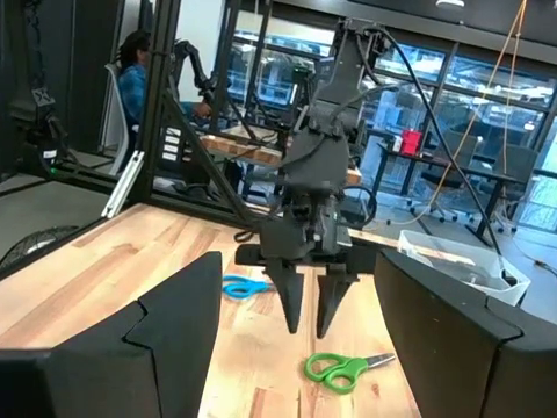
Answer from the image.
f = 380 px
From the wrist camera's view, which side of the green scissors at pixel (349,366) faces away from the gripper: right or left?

right

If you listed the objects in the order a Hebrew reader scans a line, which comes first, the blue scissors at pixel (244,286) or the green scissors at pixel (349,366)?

the green scissors

